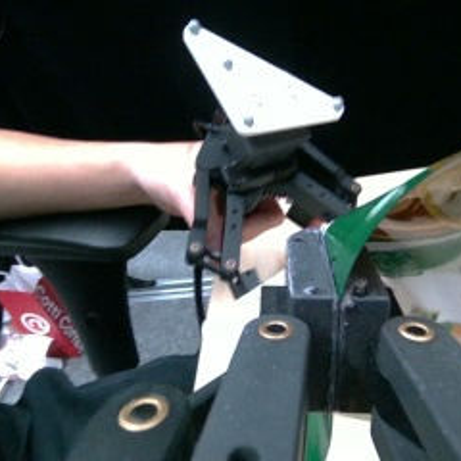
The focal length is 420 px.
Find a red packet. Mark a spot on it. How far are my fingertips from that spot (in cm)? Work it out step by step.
Where the fingertips would meet: at (313, 254), depth ≈ 11.2 cm
Red packet: at (24, 292), depth ≈ 109.7 cm
Ahead = object depth - fingertip depth = 109.7 - 11.2 = 98.5 cm
Right of the fingertips ≈ -68.5 cm
Down from the fingertips ≈ 15.9 cm
Straight-line distance = √(ahead² + right² + down²) = √(98.5² + (-68.5)² + 15.9²) = 121.0 cm
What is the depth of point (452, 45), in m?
0.860
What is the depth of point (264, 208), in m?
0.308
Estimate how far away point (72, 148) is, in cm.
35.1
